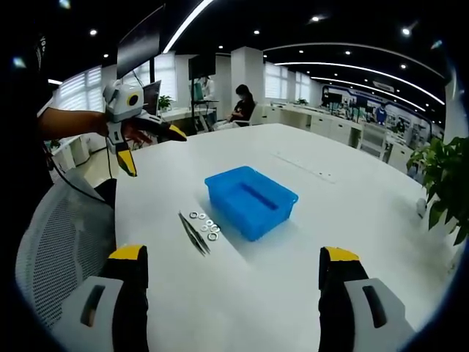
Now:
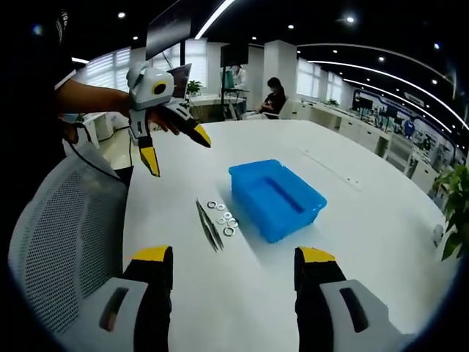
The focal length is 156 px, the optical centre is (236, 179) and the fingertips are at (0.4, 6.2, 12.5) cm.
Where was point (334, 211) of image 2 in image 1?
[309, 205]
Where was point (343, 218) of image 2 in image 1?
[318, 210]
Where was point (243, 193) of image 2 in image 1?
[221, 201]
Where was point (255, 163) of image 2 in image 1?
[229, 171]
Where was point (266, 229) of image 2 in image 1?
[246, 230]
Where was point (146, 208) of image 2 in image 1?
[133, 226]
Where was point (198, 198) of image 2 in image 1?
[181, 211]
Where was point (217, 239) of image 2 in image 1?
[203, 245]
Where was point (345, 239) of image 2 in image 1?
[323, 228]
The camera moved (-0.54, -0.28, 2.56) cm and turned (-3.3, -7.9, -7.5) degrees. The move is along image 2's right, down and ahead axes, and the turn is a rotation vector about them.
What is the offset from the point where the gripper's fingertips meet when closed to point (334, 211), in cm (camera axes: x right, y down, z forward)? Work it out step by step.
Match in image 1: (309, 205)
Lens distortion: too large to triangulate
Depth by eye: about 28.6 cm
Right of the camera: about 21.4 cm
Down from the camera: about 7.0 cm
From the fingertips = (right, down, depth) - fingertips = (21.4, 7.0, 28.6) - (0.4, 6.2, 12.5) = (21.0, 0.8, 16.1) cm
Is that point where the fingertips would close? no
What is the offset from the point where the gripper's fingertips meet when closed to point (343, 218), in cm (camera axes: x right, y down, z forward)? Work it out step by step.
Match in image 1: (318, 210)
Lens distortion: too large to triangulate
Depth by eye: about 26.7 cm
Right of the camera: about 22.8 cm
Down from the camera: about 8.4 cm
From the fingertips = (right, down, depth) - fingertips = (22.8, 8.4, 26.7) - (0.4, 6.2, 12.5) = (22.4, 2.2, 14.2) cm
Is that point where the fingertips would close? no
